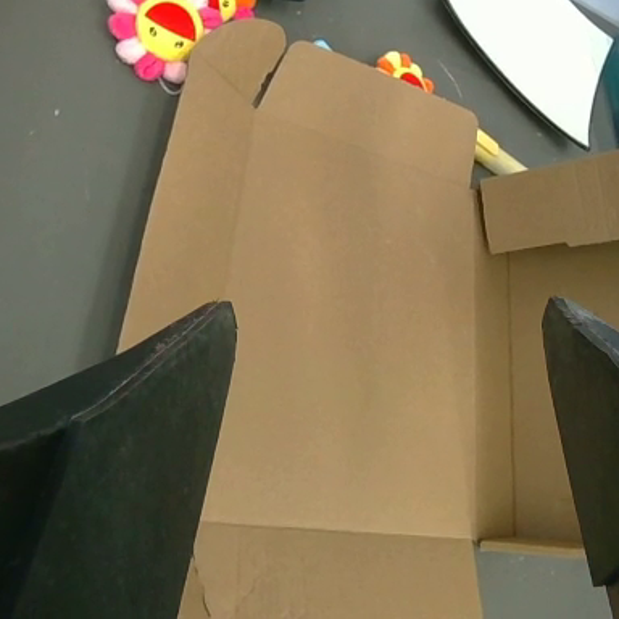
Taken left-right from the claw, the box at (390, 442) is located four millimetres to the right.
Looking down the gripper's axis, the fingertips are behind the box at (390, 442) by seventy-three millimetres.
